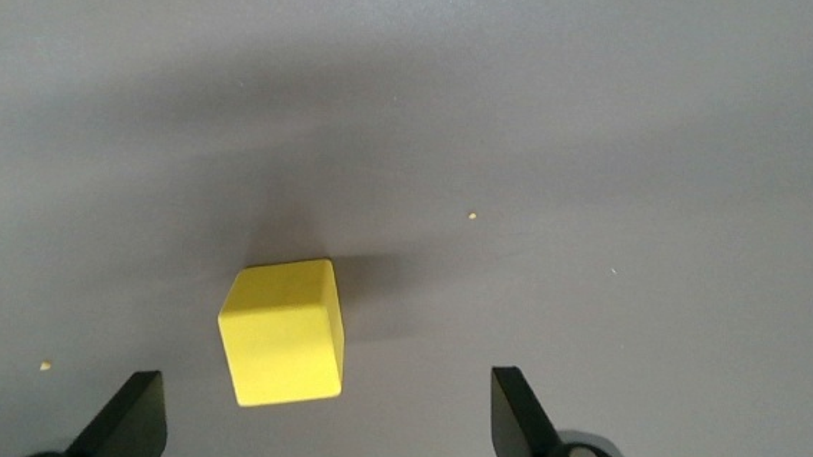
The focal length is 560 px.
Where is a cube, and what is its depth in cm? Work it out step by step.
Position in the image: (283, 333)
Endpoints: (273, 265), (289, 401)
Size in the image = sqrt((289 - 273)**2 + (401 - 265)**2) = 137 px
Real size ~ 6.6 cm
Distance = focal length * real size / size in the image = 560 * 6.6 / 137 = 27.0 cm
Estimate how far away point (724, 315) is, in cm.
29.7
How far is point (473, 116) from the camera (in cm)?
26.8
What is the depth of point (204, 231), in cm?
28.5
